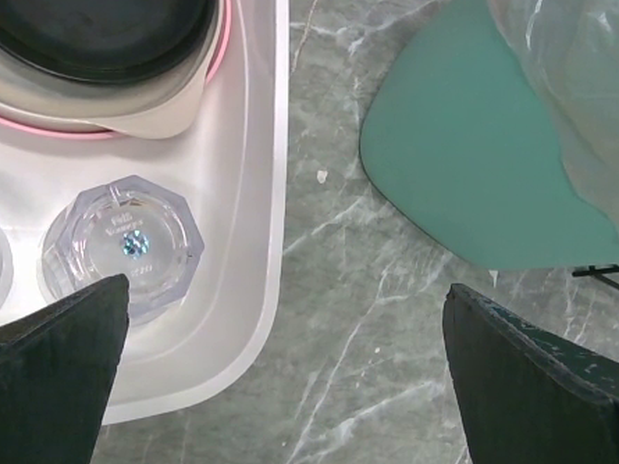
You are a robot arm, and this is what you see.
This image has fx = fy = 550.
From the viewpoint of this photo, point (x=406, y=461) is 40.1 centimetres away.
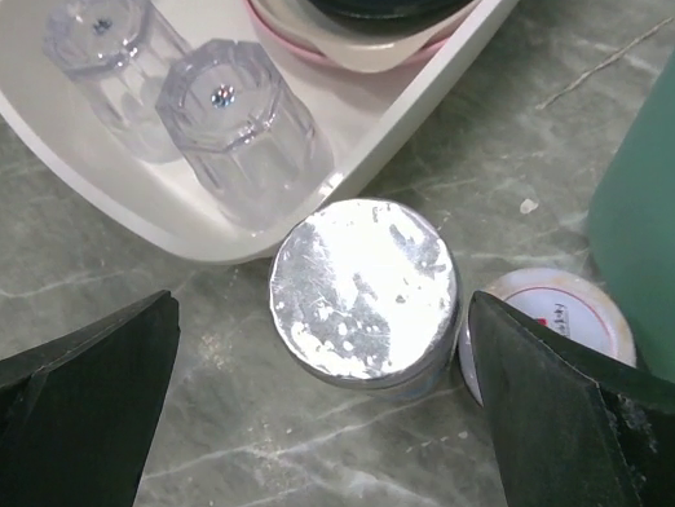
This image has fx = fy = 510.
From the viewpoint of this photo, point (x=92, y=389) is 9.9 centimetres away.
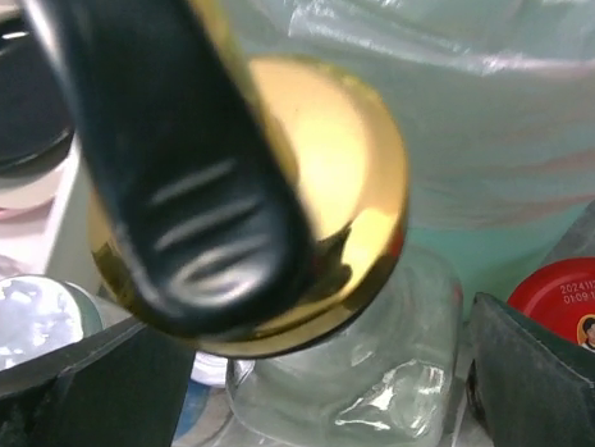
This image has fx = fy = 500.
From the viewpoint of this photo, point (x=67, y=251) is 29.8 centimetres away.
